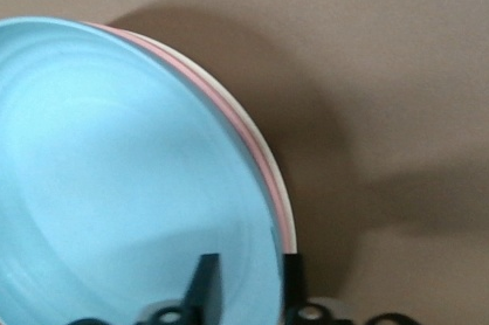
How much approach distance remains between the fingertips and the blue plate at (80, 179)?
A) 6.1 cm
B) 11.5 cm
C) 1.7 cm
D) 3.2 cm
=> A
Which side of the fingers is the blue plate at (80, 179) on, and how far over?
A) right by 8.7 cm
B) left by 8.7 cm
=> B
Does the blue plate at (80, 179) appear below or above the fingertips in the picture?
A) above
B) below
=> A
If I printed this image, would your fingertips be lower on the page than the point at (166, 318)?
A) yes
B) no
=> B
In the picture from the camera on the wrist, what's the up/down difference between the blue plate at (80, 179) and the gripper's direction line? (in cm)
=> up by 2.0 cm
